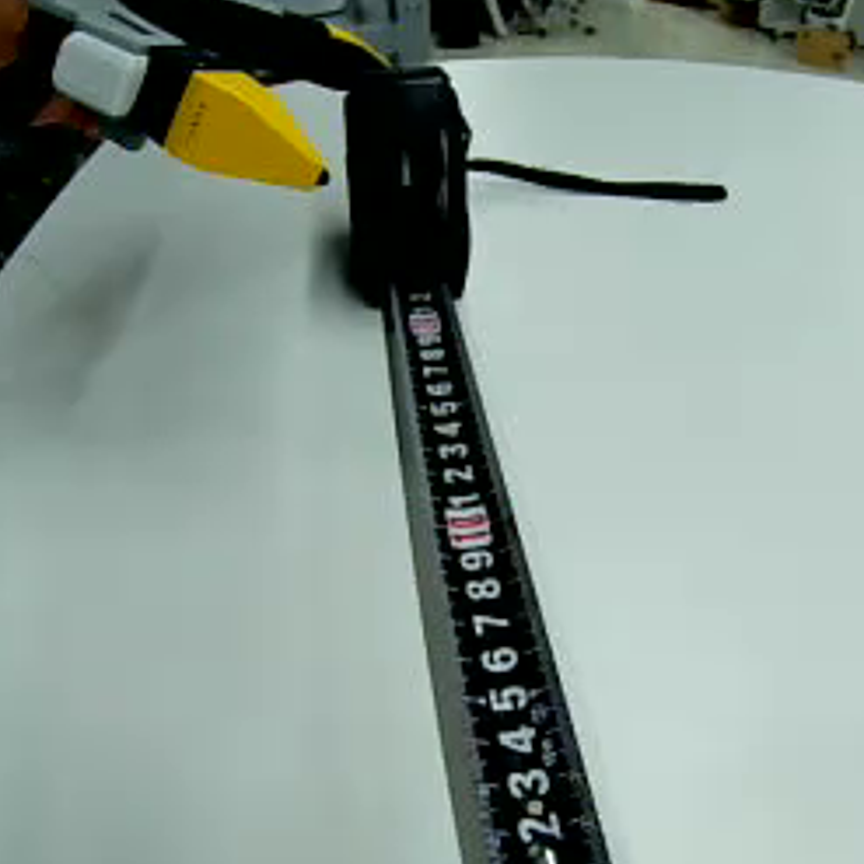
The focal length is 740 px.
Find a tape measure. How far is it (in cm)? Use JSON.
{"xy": [505, 722], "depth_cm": 15.0}
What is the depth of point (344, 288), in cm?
28.4
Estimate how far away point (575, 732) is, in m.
0.15
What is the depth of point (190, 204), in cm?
35.4
